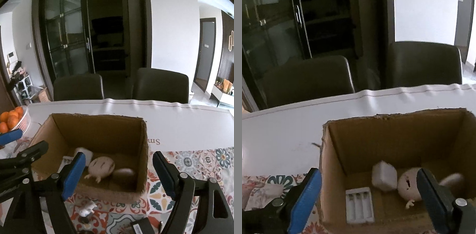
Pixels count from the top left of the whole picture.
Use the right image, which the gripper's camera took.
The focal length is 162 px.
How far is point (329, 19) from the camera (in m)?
1.182
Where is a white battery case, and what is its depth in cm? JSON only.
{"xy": [359, 204], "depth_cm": 26.5}
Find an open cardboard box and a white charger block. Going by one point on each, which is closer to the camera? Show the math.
Open cardboard box: pixel (470, 138), depth ≈ 23.3 cm
White charger block: pixel (383, 176), depth ≈ 27.8 cm
Depths: 23.3 < 27.8
Closer to the camera: open cardboard box
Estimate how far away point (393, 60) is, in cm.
68.2
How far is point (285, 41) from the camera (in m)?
1.135
